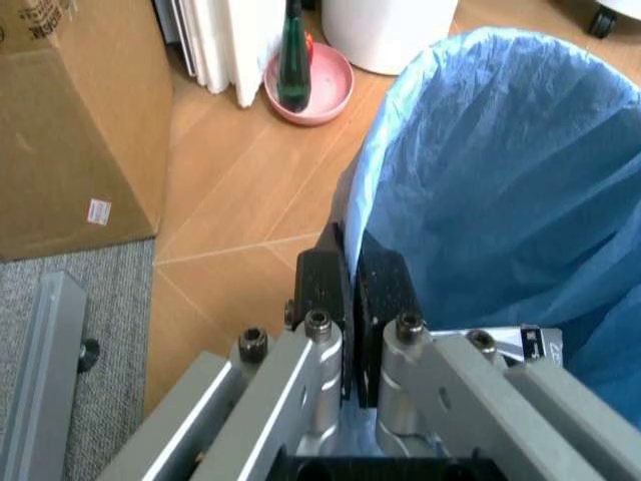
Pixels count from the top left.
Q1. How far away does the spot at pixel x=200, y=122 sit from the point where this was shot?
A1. 71.1cm

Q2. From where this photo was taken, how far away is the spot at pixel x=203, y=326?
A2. 52.8cm

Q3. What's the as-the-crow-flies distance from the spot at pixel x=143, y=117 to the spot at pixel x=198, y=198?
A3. 14.0cm

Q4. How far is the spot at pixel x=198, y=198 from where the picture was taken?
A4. 62.8cm

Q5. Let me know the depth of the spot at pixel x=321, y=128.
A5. 72.3cm

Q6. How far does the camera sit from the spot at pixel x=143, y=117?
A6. 55.3cm

